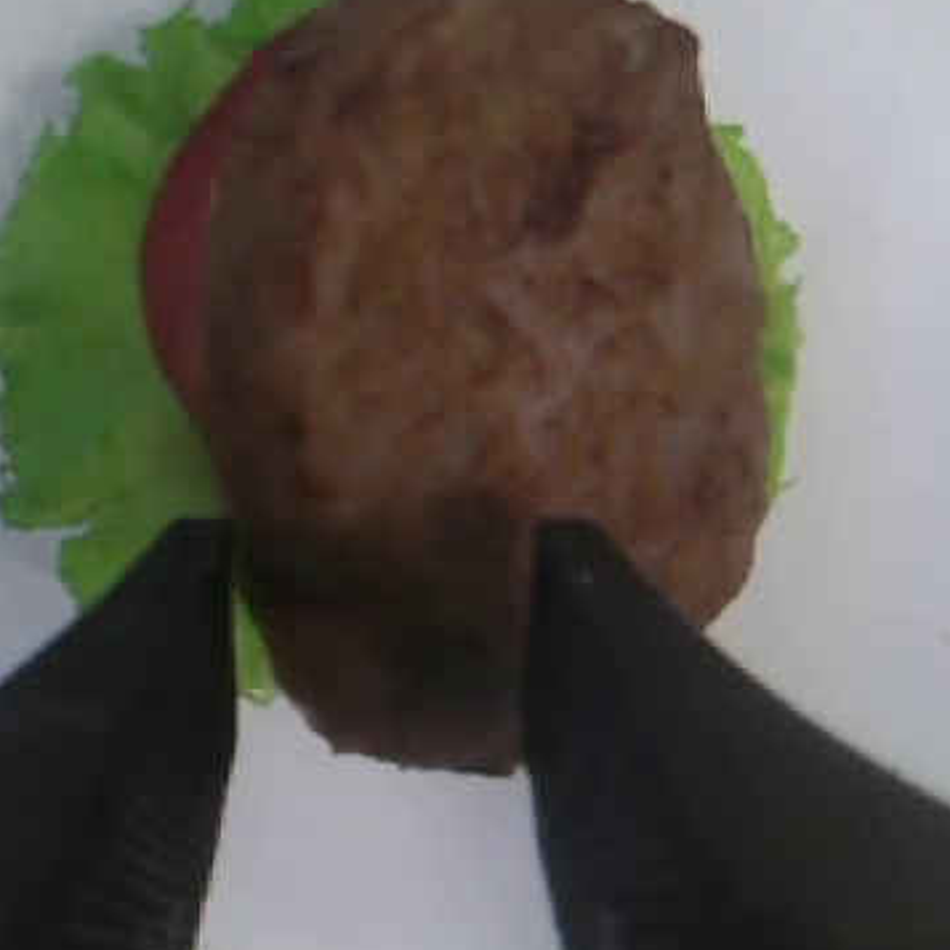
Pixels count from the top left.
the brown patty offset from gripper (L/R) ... 1.0 centimetres to the right
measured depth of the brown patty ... 12.1 centimetres
